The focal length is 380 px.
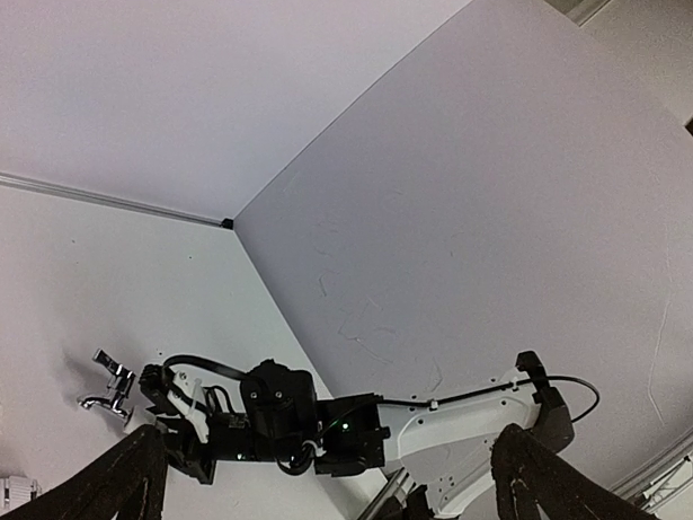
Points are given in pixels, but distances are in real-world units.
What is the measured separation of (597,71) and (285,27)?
0.65 m

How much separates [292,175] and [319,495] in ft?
2.35

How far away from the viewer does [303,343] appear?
2.875 feet

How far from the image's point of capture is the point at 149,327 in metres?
0.53

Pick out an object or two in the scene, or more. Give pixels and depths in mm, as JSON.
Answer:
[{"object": "faucet", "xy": [109, 389], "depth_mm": 386}]

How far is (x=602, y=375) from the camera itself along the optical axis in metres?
0.61

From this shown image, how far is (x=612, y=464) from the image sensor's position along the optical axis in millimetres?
577

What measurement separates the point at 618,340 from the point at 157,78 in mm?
950

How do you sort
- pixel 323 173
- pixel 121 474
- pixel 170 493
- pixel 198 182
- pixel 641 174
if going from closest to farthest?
pixel 121 474
pixel 170 493
pixel 641 174
pixel 198 182
pixel 323 173

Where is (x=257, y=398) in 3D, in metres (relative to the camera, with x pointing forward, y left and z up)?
(0.335, 0.082, -0.129)

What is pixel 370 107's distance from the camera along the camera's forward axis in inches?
33.92

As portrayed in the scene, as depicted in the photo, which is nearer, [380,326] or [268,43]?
[268,43]

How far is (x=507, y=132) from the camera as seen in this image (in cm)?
72.1

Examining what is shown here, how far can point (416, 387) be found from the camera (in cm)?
76.7

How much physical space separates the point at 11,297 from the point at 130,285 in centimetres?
21.0

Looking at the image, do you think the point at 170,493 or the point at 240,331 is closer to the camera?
the point at 170,493

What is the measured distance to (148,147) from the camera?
0.63 metres

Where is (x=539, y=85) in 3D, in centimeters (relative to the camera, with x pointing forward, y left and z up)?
(69.1, -41.4, 36.9)
